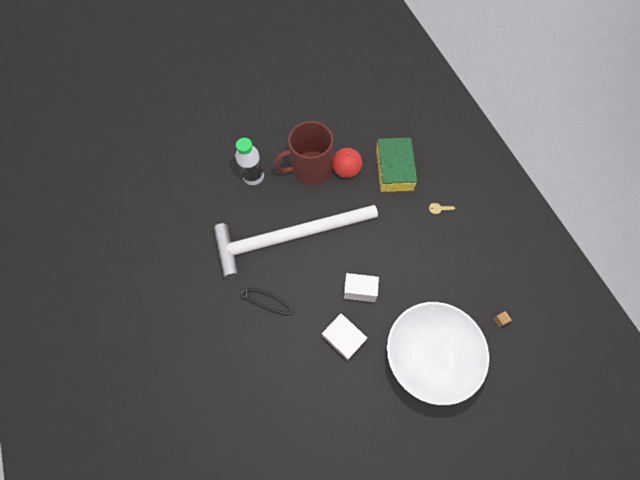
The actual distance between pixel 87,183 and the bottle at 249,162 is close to 38 cm.
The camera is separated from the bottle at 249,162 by 86 cm.
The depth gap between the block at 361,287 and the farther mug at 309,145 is 15 cm.
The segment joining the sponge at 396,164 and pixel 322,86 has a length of 30 cm.
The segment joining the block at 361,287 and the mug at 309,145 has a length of 34 cm.
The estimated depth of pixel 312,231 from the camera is 86 cm.
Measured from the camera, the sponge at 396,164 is 90 cm away.
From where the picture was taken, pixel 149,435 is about 74 cm away.
